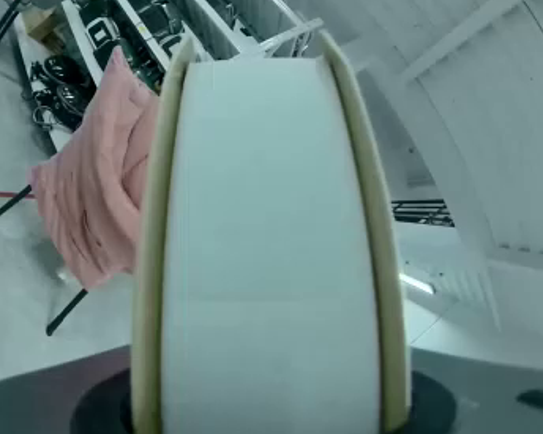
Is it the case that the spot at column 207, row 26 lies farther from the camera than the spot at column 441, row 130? No
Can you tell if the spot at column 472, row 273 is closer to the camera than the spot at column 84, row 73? No
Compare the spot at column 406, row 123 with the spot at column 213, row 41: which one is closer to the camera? Going with the spot at column 213, row 41.
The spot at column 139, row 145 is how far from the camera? The depth is 112 cm.
